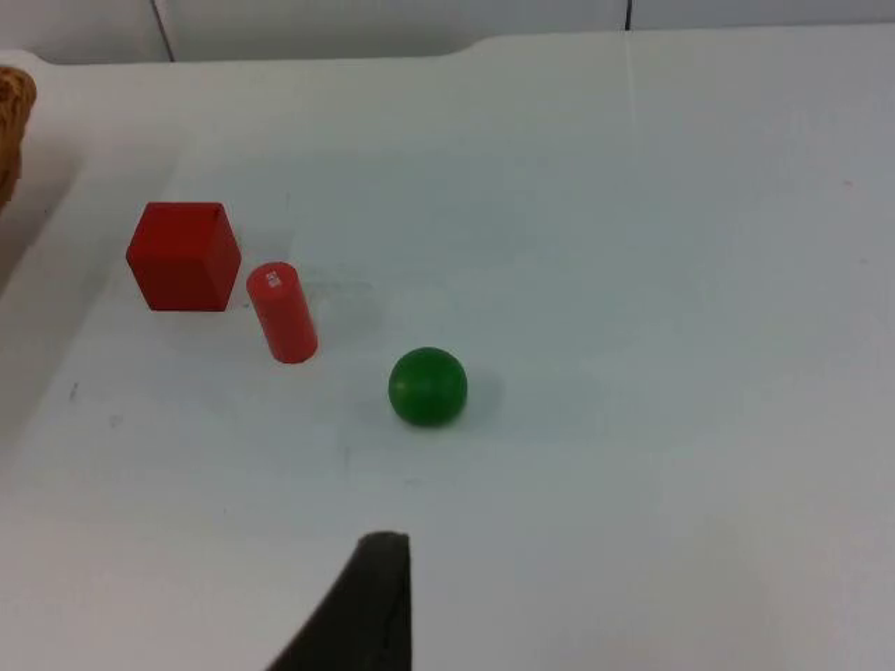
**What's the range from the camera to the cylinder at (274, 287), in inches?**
It's about 18.5 inches away.

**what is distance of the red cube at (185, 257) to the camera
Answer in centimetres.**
Roughly 50.5 centimetres from the viewpoint.

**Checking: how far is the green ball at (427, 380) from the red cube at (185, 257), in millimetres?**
Looks like 168 millimetres.

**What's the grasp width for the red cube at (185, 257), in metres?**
Probably around 0.072 metres.

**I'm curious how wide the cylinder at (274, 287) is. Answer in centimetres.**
That'd be about 2.7 centimetres.

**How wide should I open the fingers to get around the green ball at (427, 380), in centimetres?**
It's about 4.2 centimetres across.

